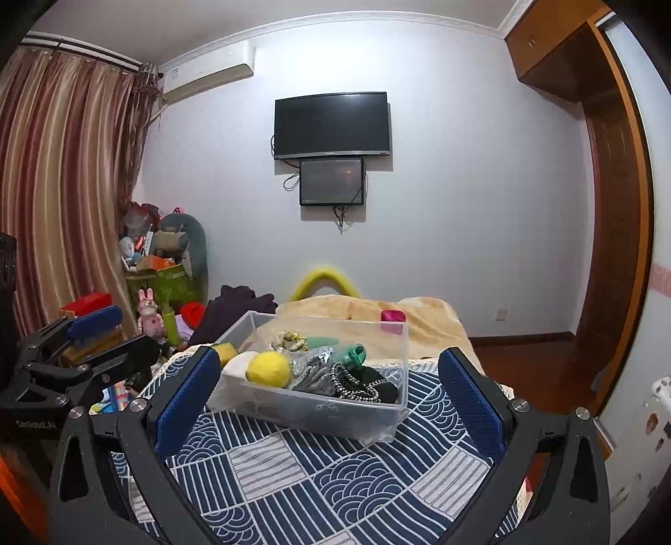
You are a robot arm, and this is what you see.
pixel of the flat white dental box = not visible
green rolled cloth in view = yes
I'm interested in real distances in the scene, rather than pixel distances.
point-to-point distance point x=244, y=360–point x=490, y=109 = 6.5 feet
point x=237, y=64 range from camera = 4.2 feet
